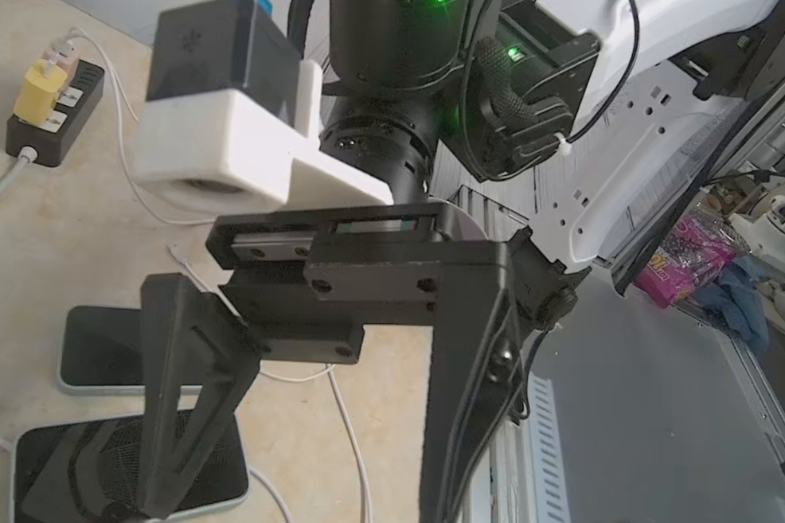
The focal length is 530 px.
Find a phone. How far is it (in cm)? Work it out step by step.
Pixel: (100, 341)
Opposite edges: (100, 306), (100, 394)
Span in pixels = 394 − 306 = 88 px
Real span ≈ 6.7 cm
Distance from the camera = focal length × real span / span in pixels = 530 × 6.7 / 88 = 40.4 cm
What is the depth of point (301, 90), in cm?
13.9
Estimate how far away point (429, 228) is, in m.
0.179
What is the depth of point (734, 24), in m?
0.357
